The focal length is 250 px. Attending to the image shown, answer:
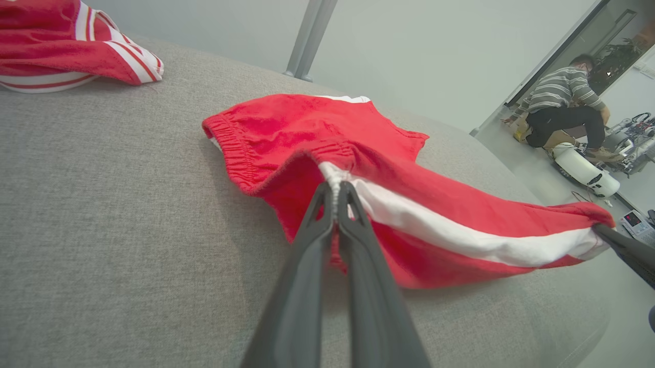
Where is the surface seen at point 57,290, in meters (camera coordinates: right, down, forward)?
(-0.133, 0.057, 0.113)

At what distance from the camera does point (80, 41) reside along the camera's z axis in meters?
0.181

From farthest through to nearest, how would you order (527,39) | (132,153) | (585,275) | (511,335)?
1. (527,39)
2. (585,275)
3. (511,335)
4. (132,153)

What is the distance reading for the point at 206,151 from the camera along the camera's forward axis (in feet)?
0.690

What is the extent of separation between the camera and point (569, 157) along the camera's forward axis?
6.900 feet

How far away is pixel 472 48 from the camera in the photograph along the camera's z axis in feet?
2.780

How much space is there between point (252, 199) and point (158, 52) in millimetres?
226

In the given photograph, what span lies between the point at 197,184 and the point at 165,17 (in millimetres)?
528

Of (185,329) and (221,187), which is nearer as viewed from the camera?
(185,329)

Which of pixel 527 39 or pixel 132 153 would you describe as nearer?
pixel 132 153

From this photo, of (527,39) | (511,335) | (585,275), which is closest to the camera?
(511,335)

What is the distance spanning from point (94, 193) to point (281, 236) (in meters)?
0.122

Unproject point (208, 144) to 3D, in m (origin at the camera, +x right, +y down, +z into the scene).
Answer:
(-0.104, -0.026, 0.215)

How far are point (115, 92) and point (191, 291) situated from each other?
0.600 feet

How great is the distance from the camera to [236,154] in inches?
7.42

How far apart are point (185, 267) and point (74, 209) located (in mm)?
71

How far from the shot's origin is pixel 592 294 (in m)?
0.350

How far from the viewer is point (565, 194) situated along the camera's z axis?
1.954 metres

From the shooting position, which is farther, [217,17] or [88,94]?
[217,17]

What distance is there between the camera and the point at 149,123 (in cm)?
20.0

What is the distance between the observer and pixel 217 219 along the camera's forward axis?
0.176 m

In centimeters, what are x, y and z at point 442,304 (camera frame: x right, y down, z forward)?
(10.0, 11.3, 21.3)

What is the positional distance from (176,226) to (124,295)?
0.047 m
